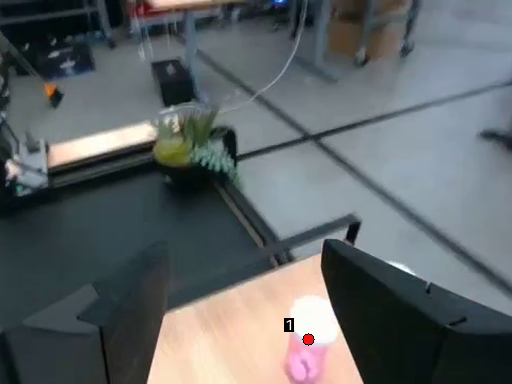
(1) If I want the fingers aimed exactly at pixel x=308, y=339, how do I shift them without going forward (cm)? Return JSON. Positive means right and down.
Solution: {"right_cm": 4.0, "down_cm": 7.9}
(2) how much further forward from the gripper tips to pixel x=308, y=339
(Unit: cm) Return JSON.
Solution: {"answer_cm": 4.6}
